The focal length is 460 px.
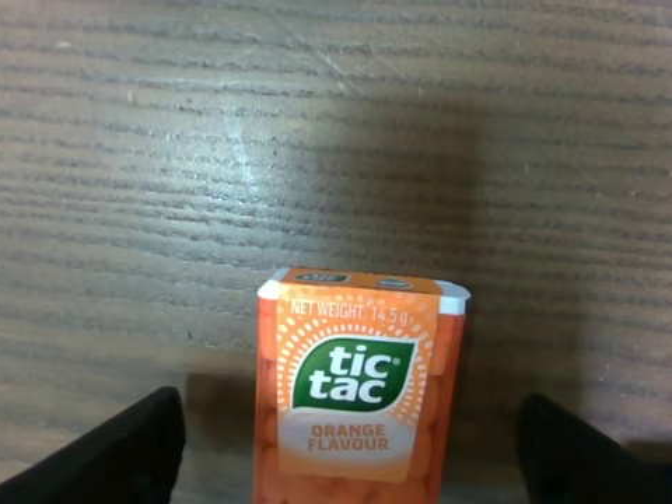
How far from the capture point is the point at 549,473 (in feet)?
0.240

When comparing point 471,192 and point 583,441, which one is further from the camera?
point 471,192

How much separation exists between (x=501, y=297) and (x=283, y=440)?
53mm

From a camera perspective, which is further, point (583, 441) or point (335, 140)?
point (335, 140)

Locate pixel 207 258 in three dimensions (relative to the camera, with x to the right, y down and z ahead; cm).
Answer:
(-2.7, 0.1, 9.7)

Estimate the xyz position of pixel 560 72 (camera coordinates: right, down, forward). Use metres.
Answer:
(0.045, -0.036, 0.089)

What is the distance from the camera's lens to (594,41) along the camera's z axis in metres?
0.088

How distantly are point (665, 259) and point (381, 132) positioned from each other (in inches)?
2.58

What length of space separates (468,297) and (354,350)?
28mm

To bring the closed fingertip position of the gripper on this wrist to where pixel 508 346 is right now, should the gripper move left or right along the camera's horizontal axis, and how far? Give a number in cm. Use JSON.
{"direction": "right", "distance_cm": 3.6}

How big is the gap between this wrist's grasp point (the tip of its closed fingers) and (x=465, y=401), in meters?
0.027

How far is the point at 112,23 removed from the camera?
0.091 meters

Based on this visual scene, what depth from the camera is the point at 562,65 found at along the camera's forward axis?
8.9 centimetres

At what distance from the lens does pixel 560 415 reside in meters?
0.081

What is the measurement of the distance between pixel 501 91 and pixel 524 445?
70 mm

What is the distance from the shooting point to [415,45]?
0.089 metres

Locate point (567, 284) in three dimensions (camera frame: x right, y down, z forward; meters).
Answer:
(0.049, 0.007, 0.095)

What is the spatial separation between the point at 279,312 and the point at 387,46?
56 millimetres

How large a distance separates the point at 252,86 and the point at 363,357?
2.27 inches

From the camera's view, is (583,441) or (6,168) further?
(6,168)

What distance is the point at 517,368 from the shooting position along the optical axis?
9.8 cm

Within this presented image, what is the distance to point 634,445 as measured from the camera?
0.100 m

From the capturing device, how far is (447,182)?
9.3 centimetres

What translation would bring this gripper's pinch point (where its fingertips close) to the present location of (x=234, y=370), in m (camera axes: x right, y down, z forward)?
(-0.024, -0.010, 0.004)
